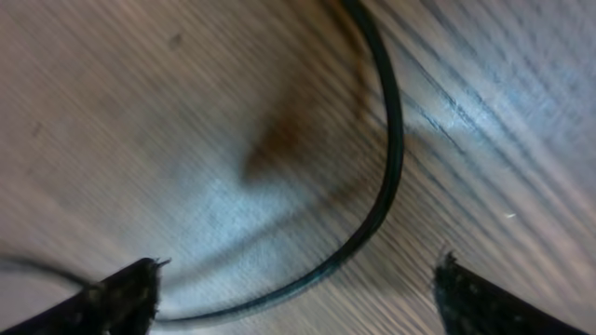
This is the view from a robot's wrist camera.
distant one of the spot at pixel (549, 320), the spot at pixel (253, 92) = The spot at pixel (253, 92).
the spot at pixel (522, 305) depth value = 66 mm.
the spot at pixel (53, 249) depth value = 159 mm.
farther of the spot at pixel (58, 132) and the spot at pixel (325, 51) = The spot at pixel (58, 132).
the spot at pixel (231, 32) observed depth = 108 mm.
